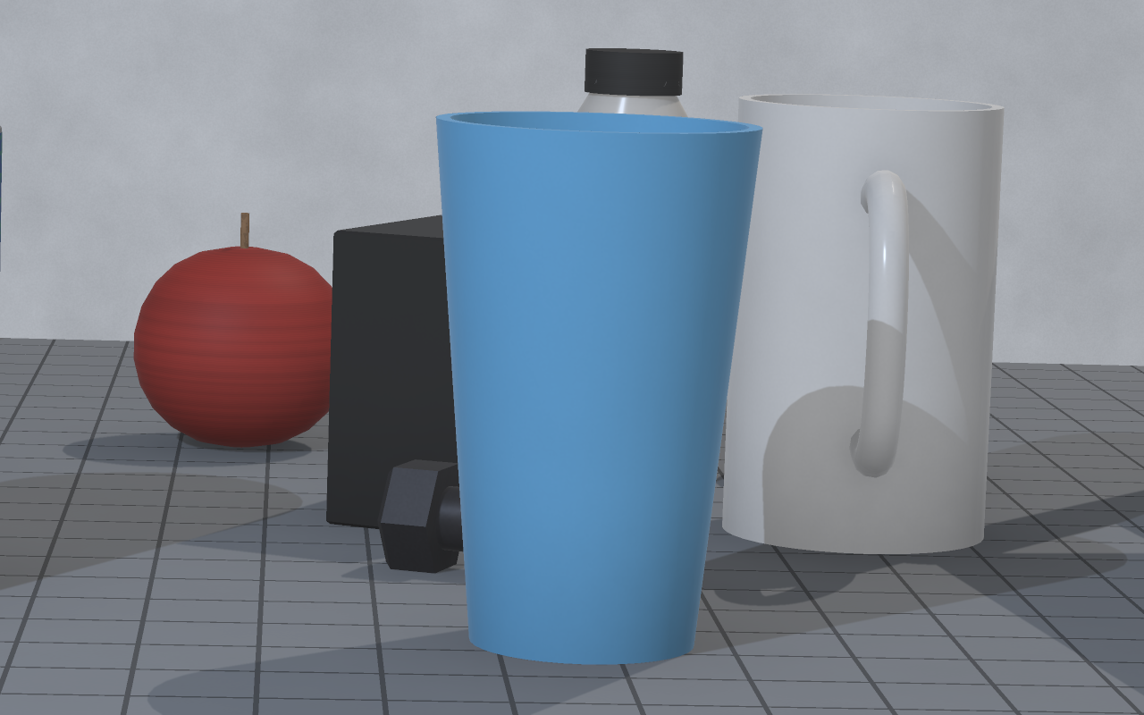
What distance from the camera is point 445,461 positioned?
95.4 cm

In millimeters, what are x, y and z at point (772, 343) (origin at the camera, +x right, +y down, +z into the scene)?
(51, -4, 956)

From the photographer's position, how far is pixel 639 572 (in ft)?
2.632

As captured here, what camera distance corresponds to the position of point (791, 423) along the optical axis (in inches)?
37.55

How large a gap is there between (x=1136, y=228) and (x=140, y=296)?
41.5cm

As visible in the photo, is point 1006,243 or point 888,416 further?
point 1006,243

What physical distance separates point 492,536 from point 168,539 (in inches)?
6.18

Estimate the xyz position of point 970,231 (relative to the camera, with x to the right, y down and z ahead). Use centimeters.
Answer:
(10.1, -3.2, 95.2)

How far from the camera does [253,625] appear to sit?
83.4 cm

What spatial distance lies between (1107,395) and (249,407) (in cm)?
34.6

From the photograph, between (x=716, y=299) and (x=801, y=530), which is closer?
(x=716, y=299)

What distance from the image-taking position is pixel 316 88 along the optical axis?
153.6 centimetres

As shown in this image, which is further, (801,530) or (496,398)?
(801,530)

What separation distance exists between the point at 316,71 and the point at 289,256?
1.489ft

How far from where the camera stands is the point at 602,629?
802 mm

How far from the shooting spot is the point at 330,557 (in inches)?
36.29

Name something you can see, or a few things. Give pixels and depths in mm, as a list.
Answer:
- cup (591, 369): 790 mm

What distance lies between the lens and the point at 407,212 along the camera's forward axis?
1545 millimetres
